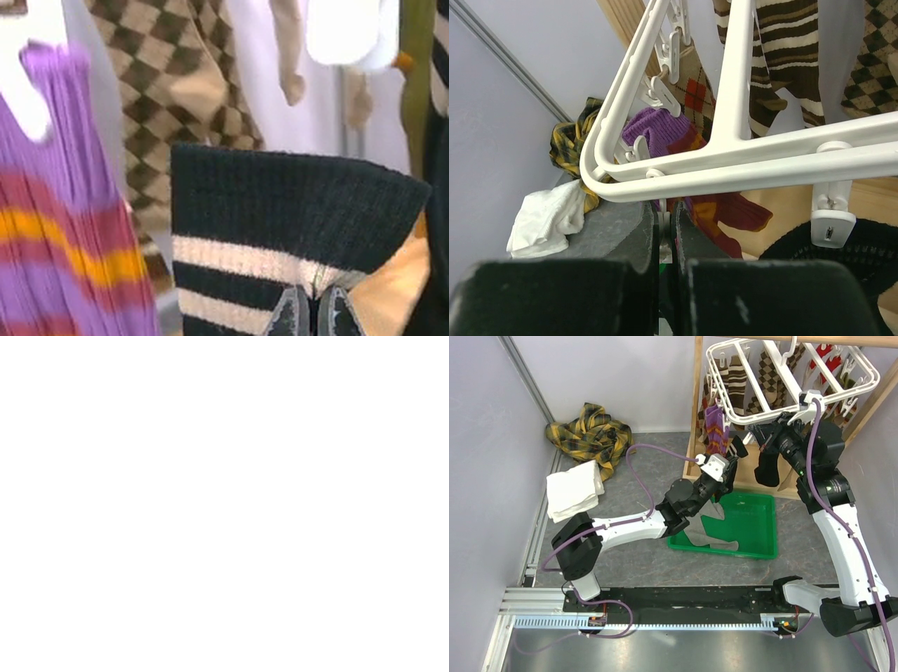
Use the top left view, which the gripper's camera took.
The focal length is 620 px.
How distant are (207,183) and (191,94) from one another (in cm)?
38.1

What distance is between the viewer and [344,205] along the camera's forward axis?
0.470 ft

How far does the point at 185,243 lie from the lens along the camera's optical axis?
161 millimetres

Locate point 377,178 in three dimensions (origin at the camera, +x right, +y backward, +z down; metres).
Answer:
(0.036, -0.142, 0.003)

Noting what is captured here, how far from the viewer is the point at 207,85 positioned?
52.8cm

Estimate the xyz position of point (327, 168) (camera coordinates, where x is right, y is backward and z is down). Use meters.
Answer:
(0.024, -0.144, 0.000)

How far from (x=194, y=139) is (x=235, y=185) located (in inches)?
15.87

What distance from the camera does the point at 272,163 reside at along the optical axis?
14.8 centimetres

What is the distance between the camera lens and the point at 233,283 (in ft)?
0.514

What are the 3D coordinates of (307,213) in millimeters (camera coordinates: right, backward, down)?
(20, -146, 11)

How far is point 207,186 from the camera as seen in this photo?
0.155 meters

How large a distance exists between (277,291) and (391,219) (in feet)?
0.110

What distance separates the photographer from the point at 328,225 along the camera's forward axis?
0.474 feet

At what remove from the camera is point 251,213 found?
0.152 m

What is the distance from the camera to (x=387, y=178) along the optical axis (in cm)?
14.2
